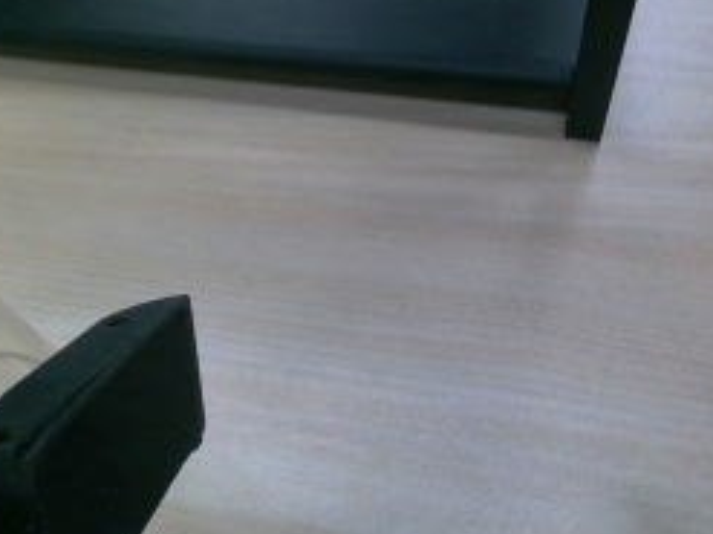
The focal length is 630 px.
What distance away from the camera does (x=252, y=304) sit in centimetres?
15.8

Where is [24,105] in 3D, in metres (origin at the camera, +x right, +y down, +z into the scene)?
(-0.104, -0.051, 0.212)

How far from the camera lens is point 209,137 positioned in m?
0.193

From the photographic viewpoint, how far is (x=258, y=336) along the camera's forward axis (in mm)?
153

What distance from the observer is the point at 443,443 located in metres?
0.134

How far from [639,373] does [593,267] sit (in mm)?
30

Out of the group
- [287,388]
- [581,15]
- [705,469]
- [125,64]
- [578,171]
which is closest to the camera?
[705,469]

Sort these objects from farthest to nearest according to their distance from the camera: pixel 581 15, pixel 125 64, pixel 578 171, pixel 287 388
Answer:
pixel 125 64 > pixel 581 15 > pixel 578 171 > pixel 287 388

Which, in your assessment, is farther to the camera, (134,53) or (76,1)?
(76,1)

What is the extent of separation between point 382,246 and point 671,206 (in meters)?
0.078

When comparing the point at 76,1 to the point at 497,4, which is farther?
the point at 76,1

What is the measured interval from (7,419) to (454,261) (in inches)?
4.38

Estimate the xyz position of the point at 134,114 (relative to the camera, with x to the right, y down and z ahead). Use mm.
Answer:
(-68, -47, 203)

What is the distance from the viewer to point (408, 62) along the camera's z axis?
179 millimetres

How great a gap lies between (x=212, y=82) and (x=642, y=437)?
16.3 centimetres

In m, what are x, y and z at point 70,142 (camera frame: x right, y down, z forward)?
(-0.085, -0.037, 0.200)

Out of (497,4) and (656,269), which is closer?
(656,269)

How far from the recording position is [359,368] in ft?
0.477

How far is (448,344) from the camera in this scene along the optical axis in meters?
0.145

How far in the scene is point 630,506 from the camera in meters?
0.121

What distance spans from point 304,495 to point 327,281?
0.170 ft

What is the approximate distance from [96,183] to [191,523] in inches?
4.06

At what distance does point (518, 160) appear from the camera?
174 millimetres
